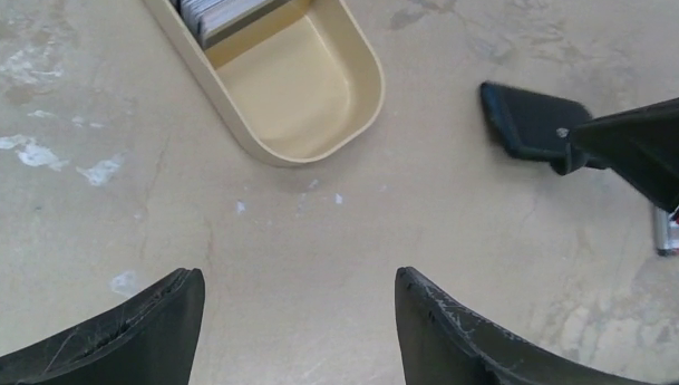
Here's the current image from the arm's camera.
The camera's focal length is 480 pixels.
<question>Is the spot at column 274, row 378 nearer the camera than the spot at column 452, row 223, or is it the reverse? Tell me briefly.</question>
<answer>The spot at column 274, row 378 is closer to the camera.</answer>
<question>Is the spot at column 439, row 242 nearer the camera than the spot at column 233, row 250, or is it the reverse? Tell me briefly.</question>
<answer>The spot at column 233, row 250 is closer to the camera.</answer>
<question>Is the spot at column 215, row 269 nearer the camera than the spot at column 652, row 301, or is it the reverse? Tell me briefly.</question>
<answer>The spot at column 215, row 269 is closer to the camera.</answer>
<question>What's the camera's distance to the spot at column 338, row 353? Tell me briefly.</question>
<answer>Around 338 mm.</answer>
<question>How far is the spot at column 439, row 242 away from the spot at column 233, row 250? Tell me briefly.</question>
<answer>Roughly 161 mm in a straight line.</answer>
